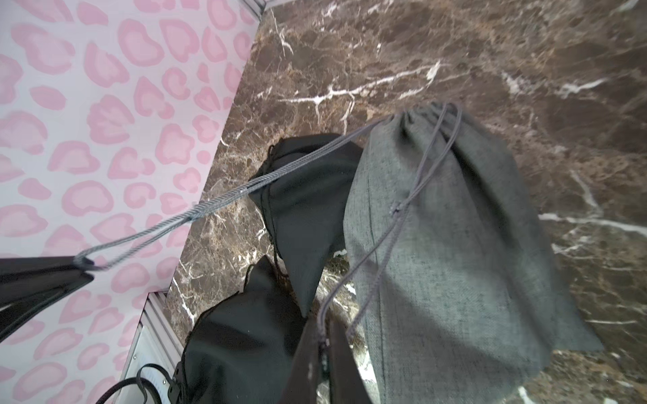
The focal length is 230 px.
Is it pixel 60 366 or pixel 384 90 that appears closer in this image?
pixel 384 90

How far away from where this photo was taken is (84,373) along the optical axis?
51.8 cm

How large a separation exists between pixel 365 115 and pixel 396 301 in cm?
24.1

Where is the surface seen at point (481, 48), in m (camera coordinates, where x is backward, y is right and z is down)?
(-0.254, 0.180, -0.161)

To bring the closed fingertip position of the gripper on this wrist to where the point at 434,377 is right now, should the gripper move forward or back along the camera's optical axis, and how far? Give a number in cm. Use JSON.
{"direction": "forward", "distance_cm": 4.7}

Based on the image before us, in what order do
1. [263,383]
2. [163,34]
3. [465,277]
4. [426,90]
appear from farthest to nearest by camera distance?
[163,34] → [426,90] → [263,383] → [465,277]

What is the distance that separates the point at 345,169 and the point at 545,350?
0.189m

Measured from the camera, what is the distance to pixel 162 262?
1.895 feet

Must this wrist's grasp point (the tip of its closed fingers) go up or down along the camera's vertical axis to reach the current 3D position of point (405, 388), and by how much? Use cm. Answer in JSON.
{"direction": "down", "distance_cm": 5.8}

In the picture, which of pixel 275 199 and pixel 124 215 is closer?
pixel 275 199

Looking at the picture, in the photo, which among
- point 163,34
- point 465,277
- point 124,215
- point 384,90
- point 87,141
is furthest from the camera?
point 124,215

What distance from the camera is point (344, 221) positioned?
0.213 metres

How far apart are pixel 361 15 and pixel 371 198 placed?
32.7cm

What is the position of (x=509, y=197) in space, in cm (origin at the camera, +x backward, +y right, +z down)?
(-15.7, 13.1, -0.3)

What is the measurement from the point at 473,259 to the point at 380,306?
0.229ft

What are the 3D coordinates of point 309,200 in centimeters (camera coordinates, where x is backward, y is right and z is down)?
(-25.9, -1.3, -0.2)

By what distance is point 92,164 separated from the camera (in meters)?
0.434

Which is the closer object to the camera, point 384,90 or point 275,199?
point 275,199

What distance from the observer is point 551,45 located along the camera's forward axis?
0.719 ft

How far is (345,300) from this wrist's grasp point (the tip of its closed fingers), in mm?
205

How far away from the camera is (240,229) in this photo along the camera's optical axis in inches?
16.75

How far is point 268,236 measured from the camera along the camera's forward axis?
0.384 m

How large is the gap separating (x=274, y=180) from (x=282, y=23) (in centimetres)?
38.2

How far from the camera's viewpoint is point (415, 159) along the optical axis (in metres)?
0.164

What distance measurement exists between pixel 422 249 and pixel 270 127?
14.21 inches

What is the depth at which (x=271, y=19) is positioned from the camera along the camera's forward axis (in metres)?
0.499

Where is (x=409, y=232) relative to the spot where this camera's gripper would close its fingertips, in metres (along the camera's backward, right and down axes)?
(-0.066, 0.062, -0.031)
